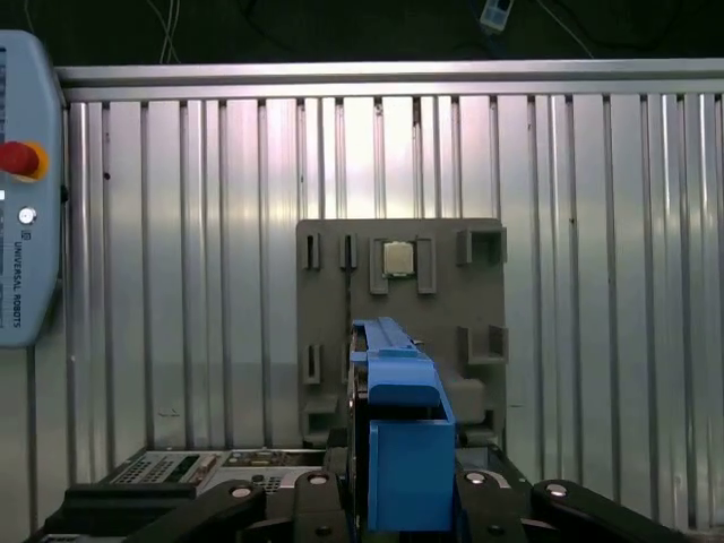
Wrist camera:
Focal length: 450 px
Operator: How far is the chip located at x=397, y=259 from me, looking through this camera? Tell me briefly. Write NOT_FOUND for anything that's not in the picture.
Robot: From the lens, the chip located at x=397, y=259 is about 44.2 centimetres away.
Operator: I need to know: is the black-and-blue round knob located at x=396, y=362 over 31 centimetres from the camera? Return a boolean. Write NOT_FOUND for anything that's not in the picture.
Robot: NOT_FOUND
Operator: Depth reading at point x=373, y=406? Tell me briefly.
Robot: From the viewpoint of this photo, point x=373, y=406 is 11.5 centimetres away.
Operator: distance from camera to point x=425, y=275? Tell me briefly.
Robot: The camera is separated from point x=425, y=275 by 44.4 centimetres.
